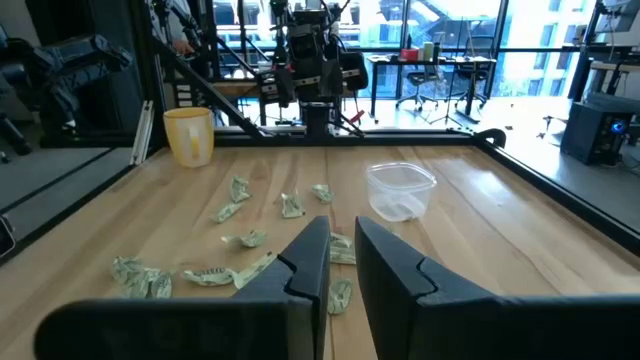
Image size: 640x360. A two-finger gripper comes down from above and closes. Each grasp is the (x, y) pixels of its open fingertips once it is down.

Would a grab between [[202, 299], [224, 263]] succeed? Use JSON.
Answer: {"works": true}

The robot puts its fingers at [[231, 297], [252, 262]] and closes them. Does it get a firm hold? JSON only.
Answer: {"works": false, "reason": "slips"}

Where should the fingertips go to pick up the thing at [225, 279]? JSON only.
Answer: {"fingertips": [[202, 294], [221, 266]]}

